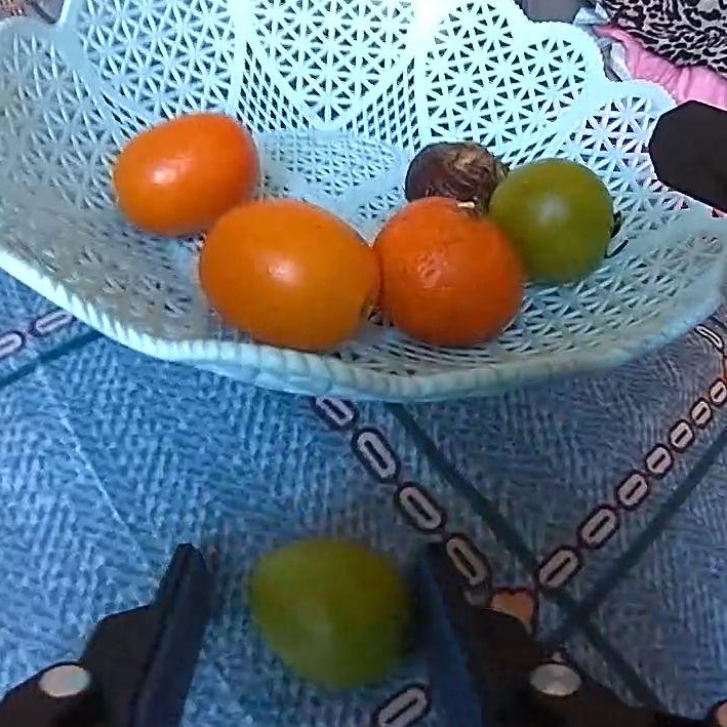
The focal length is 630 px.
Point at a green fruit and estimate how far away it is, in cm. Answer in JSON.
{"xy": [330, 608], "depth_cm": 10.6}
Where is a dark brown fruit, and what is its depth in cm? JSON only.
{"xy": [468, 173], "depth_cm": 17.1}
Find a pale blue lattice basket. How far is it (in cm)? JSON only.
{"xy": [342, 71], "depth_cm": 22.3}
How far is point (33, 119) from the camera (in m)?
0.158
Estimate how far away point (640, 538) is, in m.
0.134
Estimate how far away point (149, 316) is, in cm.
13.3
